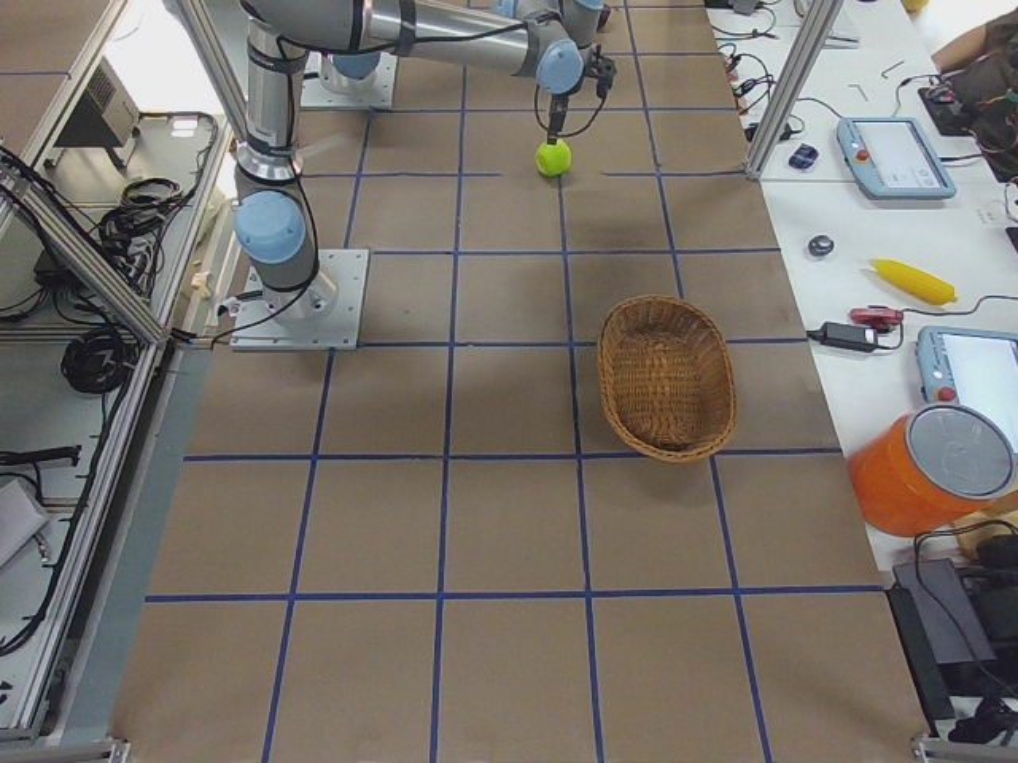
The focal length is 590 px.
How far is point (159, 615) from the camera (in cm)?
93.2
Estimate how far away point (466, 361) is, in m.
1.161
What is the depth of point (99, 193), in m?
2.306
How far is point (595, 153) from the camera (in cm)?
145.5
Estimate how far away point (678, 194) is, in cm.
138.7
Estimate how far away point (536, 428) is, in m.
1.089
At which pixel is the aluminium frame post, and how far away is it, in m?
(754, 167), 1.375 m
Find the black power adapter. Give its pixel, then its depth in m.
(856, 337), 1.254 m
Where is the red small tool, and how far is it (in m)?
(870, 317), 1.279 m
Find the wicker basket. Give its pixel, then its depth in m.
(676, 402), 1.096 m
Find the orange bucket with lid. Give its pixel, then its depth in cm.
(913, 469), 91.9 cm
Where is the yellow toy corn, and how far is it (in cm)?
(909, 278), 130.5 cm
